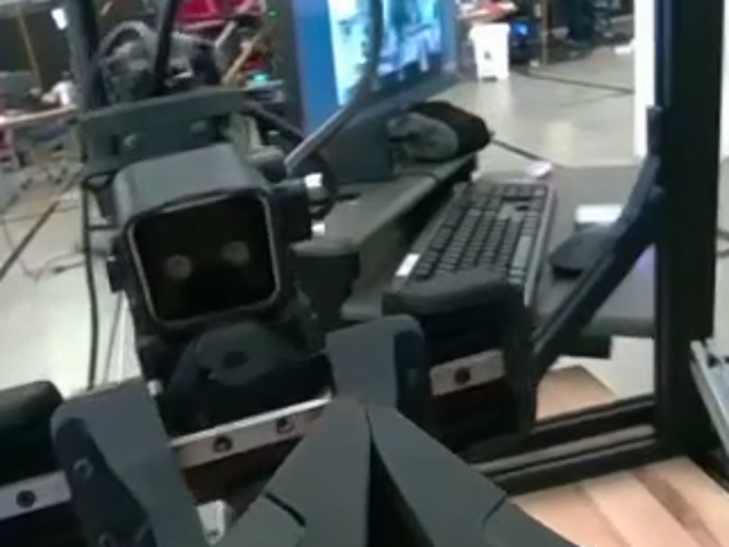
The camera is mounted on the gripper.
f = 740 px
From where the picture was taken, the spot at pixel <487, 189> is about 113 centimetres away.
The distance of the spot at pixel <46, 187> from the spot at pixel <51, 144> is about 36 centimetres.
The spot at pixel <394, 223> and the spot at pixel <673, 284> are 43 centimetres apart.
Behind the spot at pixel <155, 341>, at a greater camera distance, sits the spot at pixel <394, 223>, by 74 centimetres.
